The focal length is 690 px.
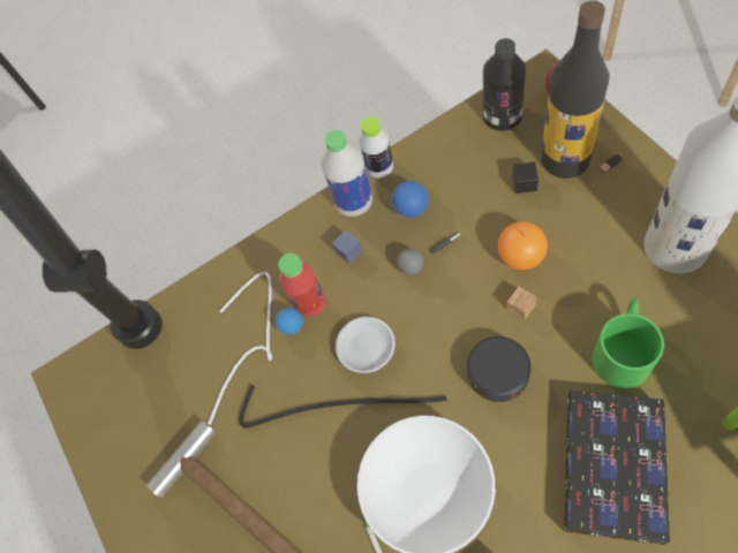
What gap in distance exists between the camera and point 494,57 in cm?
103.5

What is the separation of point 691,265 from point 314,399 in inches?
22.00

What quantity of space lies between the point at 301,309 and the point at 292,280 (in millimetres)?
80

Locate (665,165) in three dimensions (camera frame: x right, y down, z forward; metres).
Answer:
(0.457, -0.171, 1.066)

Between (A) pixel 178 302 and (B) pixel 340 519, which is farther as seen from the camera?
(A) pixel 178 302

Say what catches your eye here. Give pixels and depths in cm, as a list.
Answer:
- bottle (301, 285): 95.6 cm
- cube (525, 177): 105.3 cm

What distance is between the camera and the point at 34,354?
6.769 feet

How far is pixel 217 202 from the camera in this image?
7.270 feet

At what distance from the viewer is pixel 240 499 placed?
913 mm

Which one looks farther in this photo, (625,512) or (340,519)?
(340,519)

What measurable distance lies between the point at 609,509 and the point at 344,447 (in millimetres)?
344

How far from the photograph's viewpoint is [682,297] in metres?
0.969

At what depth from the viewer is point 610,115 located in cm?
112.2

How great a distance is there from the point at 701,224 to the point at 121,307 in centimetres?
77.9

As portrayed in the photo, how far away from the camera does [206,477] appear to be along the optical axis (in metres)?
0.927

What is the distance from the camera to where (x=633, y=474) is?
0.843m

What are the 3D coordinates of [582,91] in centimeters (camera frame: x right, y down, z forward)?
(28.1, -24.3, 91.1)
